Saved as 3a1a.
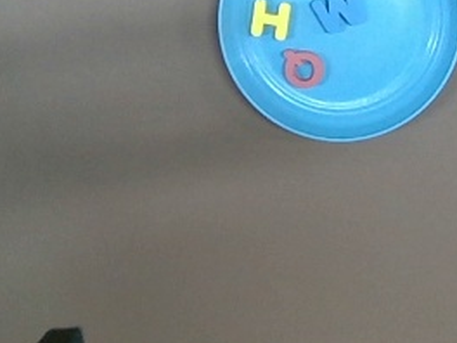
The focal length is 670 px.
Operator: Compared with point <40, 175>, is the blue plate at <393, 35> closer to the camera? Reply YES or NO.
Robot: YES
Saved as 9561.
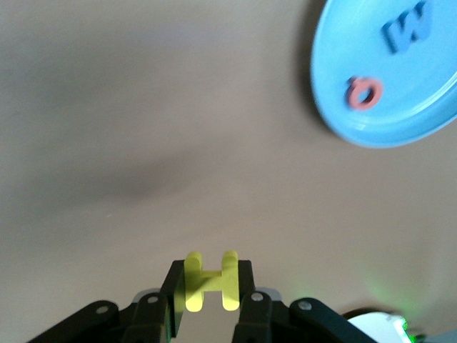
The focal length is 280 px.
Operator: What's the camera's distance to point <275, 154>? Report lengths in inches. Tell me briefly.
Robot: Around 11.7 in.
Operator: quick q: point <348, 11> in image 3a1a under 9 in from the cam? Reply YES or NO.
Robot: NO
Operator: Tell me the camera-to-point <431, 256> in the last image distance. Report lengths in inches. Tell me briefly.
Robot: Roughly 18.3 in from the viewpoint.
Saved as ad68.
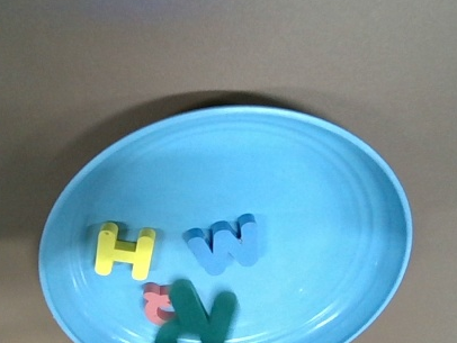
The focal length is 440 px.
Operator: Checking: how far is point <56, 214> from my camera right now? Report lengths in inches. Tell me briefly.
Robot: I'd say 7.7 in.
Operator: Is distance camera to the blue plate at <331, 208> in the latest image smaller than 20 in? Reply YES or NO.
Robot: YES
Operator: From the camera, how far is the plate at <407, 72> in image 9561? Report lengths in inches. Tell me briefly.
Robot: Somewhere near 10.3 in.
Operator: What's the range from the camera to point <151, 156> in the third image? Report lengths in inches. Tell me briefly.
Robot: I'd estimate 8.0 in.
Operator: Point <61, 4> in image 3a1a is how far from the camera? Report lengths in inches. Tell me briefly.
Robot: Its depth is about 22.4 in.
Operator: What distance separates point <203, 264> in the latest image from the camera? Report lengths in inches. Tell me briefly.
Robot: Roughly 9.4 in.
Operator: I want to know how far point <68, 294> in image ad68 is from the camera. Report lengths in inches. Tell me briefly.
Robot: I'd say 9.1 in.
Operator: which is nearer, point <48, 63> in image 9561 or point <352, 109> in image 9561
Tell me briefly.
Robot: Pretty sure it's point <48, 63> in image 9561.
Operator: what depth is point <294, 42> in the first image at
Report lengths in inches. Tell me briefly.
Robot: Maybe 21.6 in.
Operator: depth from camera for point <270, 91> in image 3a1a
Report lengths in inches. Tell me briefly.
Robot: Point <270, 91> in image 3a1a sits about 22.0 in away.
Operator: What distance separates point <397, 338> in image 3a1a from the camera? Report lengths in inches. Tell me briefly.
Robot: I'd say 25.3 in.
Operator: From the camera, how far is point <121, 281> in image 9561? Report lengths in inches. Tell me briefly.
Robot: About 14.4 in.
